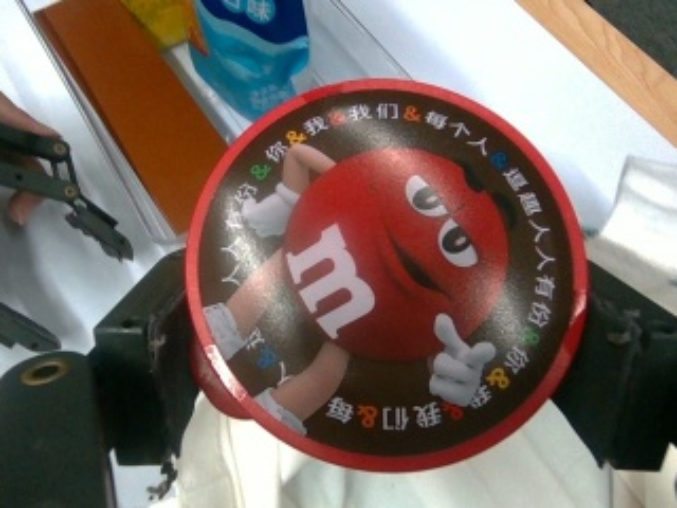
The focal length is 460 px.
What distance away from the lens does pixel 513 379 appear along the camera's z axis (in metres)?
0.072

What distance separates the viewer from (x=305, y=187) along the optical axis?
78 millimetres

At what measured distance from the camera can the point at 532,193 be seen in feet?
0.257

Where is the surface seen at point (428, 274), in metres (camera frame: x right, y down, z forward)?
(0.015, 0.003, 0.076)

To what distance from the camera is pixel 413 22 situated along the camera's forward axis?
0.368m

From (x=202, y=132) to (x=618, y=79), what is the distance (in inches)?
13.55

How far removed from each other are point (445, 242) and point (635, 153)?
32.9 centimetres

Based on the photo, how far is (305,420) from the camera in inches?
2.73

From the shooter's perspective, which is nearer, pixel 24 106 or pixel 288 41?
pixel 288 41

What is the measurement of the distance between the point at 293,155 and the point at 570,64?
0.363 m

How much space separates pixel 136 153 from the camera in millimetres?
234

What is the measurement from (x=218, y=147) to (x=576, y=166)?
245 mm

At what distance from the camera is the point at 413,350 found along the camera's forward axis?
7.3 centimetres

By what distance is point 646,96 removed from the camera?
380mm

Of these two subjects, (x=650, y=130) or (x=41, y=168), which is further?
(x=650, y=130)

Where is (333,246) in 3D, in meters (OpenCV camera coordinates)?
(-0.001, -0.001, 0.076)

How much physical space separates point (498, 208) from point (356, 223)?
0.024 meters

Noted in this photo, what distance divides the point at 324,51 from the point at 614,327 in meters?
0.328

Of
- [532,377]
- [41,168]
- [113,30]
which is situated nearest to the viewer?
[532,377]

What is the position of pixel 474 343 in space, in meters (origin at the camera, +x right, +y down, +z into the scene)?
(0.022, 0.014, 0.074)

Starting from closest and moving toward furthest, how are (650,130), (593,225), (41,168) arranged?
(41,168) < (593,225) < (650,130)

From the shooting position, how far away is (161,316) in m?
0.071
